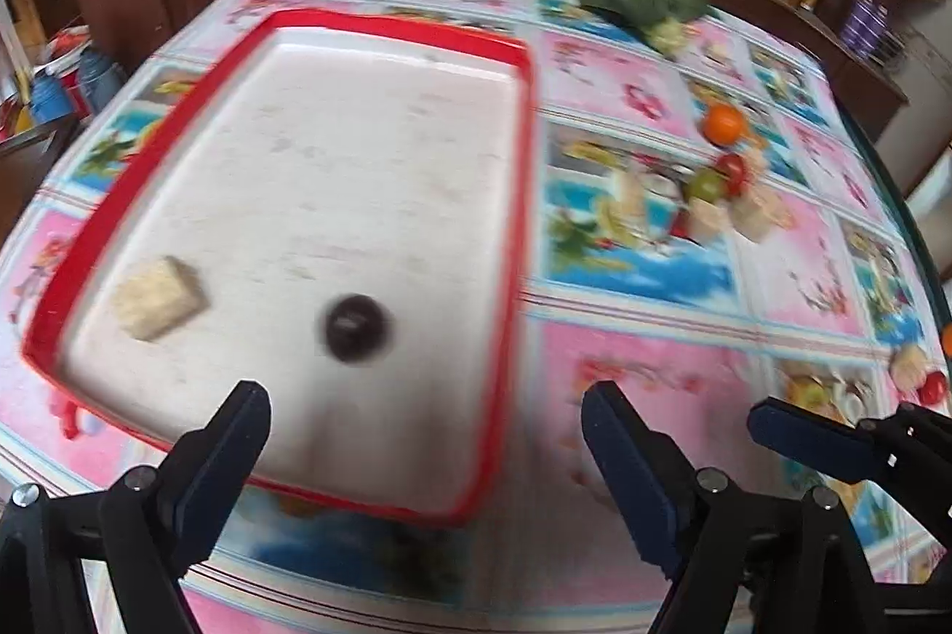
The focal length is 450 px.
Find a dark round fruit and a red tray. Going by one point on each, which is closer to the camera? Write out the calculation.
Dark round fruit: at (356, 327), depth ≈ 15.9 cm
Red tray: at (522, 171), depth ≈ 21.3 cm
Comparison: 15.9 < 21.3
Closer: dark round fruit
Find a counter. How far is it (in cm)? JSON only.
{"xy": [649, 345], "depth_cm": 19.2}
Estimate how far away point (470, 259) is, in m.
0.21
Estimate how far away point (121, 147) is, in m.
0.23
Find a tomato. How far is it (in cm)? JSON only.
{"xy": [733, 173], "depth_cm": 23.4}
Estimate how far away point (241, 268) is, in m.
0.20
